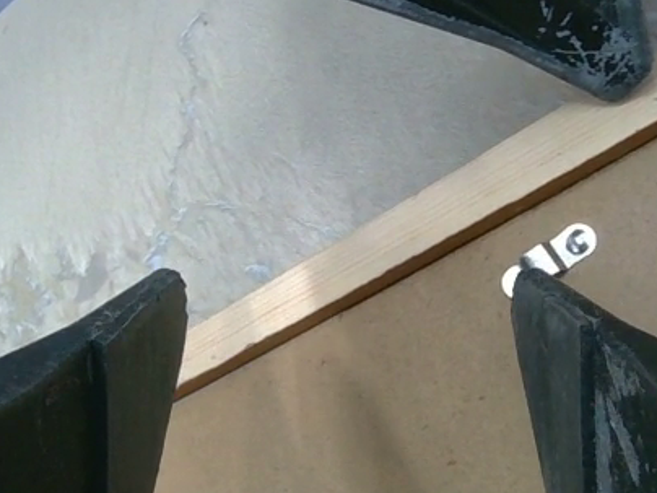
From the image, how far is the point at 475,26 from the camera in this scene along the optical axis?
13.5 centimetres

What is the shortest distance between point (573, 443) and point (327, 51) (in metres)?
0.152

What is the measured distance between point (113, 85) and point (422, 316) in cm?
18.1

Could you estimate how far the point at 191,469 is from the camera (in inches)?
7.94

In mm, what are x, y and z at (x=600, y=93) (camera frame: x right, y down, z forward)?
(57, -32, 143)

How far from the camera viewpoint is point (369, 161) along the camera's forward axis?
20.3 centimetres

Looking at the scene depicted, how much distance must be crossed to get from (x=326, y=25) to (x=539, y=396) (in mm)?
146

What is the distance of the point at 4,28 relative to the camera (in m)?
0.359

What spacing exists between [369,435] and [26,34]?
0.900 feet

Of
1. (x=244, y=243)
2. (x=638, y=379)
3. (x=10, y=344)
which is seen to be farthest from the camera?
(x=10, y=344)

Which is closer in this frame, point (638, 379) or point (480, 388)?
point (638, 379)

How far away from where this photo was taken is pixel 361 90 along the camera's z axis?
0.212 m

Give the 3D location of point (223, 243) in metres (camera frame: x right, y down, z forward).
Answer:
(-0.033, -0.001, 0.229)

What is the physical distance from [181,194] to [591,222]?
145 millimetres

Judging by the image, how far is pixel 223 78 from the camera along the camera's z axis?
250mm

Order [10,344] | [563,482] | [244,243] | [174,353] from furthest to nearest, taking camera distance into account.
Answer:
[10,344], [244,243], [174,353], [563,482]

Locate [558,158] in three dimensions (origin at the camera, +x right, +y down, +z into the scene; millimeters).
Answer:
(50, -19, 152)

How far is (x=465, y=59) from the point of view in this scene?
0.193 meters

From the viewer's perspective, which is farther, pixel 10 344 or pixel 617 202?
pixel 10 344

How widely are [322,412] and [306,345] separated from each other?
0.70 inches

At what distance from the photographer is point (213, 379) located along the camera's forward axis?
0.664ft

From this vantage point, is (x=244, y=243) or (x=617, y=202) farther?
(x=244, y=243)

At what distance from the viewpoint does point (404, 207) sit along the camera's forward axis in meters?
0.174
